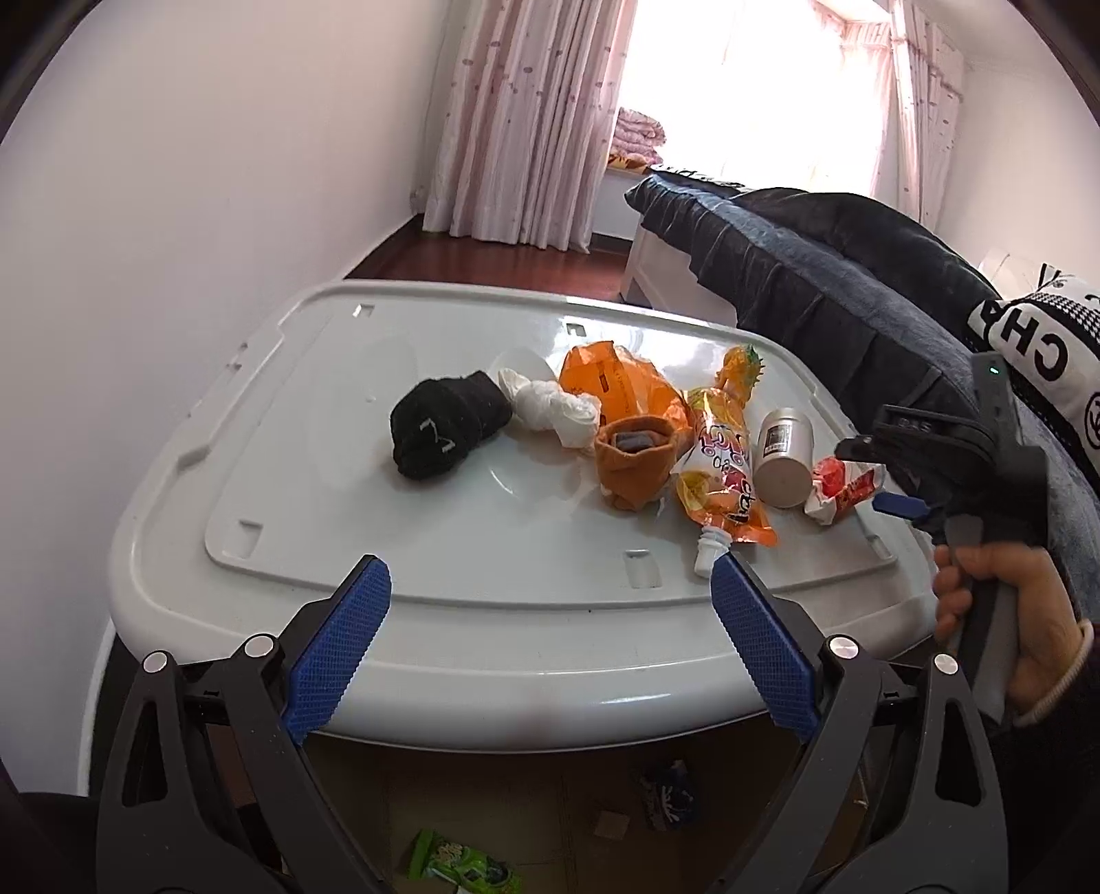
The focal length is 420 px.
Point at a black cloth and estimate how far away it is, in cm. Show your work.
Position in the image: (447, 429)
Endpoints: (414, 385), (468, 454)
Apparent span = √((468 - 414)² + (454 - 385)²) = 88 px
Actual span ≈ 5.2 cm
Distance = focal length · actual span / apparent span = 420 · 5.2 / 88 = 24.8 cm
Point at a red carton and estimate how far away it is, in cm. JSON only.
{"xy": [842, 492], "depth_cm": 26.0}
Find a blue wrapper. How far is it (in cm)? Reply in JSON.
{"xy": [667, 790], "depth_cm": 34.2}
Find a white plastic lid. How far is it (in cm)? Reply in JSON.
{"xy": [358, 522], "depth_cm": 21.3}
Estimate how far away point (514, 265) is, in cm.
164.7
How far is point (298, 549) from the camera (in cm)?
18.9
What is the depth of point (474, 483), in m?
0.25
